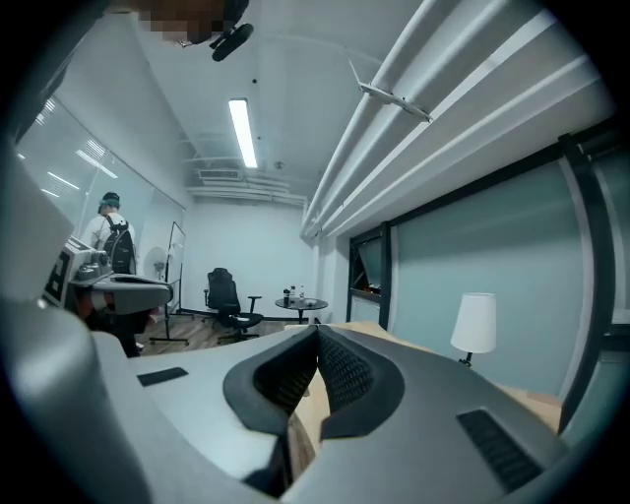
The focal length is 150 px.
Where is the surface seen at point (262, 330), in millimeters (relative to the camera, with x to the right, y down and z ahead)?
(-1041, 1444, 2525)

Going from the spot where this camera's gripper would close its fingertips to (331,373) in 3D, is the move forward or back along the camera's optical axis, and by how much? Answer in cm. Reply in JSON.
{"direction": "back", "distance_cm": 2.4}

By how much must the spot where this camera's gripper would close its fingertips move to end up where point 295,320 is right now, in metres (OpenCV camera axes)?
(-0.488, 1.466, 3.085)

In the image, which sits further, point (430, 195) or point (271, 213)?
point (271, 213)

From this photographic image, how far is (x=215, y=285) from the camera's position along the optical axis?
218.6 centimetres

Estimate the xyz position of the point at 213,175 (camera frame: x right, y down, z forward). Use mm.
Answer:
(-2106, -1579, 2424)

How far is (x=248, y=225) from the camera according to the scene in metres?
3.19

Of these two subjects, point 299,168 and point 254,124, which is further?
point 299,168

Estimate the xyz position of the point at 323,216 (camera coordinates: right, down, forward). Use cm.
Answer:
(8.4, -54.3, 208.7)

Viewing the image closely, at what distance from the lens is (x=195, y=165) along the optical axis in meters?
2.42

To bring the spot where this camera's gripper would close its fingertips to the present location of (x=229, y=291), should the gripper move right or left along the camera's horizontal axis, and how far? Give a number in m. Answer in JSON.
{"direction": "left", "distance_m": 1.463}

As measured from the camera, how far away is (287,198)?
3.05 metres

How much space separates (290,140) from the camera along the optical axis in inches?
83.42

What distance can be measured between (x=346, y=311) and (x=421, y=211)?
75.13 inches

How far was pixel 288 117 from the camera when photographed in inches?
66.61

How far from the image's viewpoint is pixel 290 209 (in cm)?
343.6

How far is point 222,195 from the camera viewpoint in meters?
2.85

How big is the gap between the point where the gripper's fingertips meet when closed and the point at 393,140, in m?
1.08

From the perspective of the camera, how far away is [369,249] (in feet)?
6.99

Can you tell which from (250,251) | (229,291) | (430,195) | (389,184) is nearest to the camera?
(430,195)

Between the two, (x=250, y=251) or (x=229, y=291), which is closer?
(x=229, y=291)

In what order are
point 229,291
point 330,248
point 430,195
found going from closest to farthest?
point 430,195 < point 229,291 < point 330,248

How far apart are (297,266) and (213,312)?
2.21m

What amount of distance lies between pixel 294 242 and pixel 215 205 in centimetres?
215.3

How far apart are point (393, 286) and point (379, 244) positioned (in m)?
0.63

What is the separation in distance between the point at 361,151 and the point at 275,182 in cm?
245.2

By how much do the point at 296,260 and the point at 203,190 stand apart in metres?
2.61
